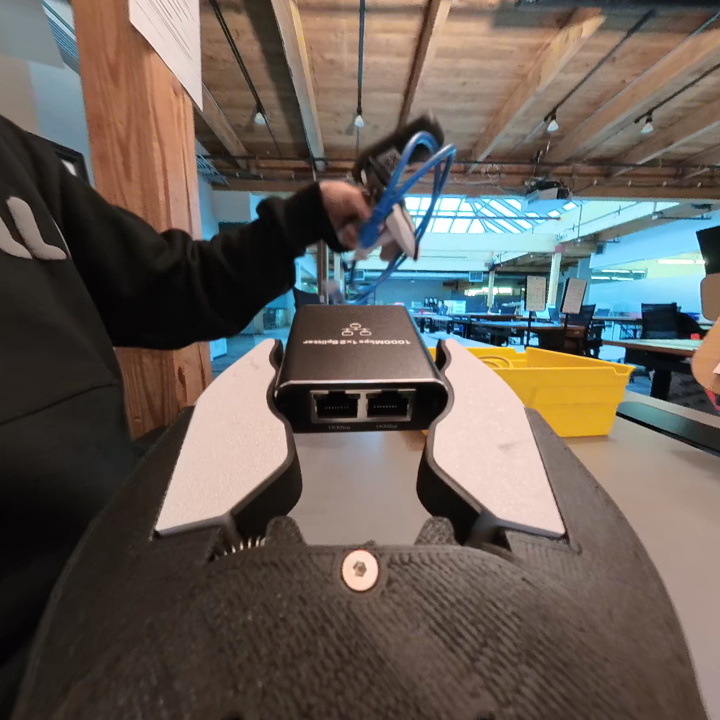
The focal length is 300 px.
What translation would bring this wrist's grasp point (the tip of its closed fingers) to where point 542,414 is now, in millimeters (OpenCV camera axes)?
(242, 80, 256)

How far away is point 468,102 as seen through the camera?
3.819 metres

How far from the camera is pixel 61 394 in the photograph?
0.227m

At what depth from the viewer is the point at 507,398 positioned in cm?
9.2

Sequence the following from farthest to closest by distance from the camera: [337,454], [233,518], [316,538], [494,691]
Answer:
[337,454] → [316,538] → [233,518] → [494,691]

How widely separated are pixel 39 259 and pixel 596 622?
391 millimetres

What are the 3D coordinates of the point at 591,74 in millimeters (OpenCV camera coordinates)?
(2505, -3093, 3268)

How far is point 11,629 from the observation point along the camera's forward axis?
162mm

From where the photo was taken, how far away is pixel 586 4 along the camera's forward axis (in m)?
2.144

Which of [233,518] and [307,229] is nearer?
[233,518]

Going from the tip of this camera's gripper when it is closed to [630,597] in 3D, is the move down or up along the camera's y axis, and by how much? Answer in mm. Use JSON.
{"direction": "down", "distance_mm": 48}

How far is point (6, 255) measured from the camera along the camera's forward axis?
225 mm

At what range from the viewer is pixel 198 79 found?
86.9 cm

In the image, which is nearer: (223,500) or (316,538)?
(223,500)

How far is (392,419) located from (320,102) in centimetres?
498.1

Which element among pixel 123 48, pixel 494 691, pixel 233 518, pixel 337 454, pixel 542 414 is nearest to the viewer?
pixel 494 691

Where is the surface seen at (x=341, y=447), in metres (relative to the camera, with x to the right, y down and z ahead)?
(-0.023, 0.110, 0.378)

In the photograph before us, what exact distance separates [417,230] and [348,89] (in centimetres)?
443.6

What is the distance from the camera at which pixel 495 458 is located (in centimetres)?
7.4

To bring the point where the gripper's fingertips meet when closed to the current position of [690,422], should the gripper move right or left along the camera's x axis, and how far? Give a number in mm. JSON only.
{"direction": "right", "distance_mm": 538}

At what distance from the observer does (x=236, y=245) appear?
41.6 centimetres

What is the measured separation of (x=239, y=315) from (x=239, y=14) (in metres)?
3.841

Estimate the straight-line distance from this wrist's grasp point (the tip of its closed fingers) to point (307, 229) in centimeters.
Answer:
33.6

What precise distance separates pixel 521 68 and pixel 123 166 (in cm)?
435.3

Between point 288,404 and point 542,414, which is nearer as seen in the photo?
point 288,404

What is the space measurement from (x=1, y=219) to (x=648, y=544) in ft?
1.805

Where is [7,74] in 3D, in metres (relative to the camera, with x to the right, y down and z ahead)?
(-2.522, -2.039, 2.160)
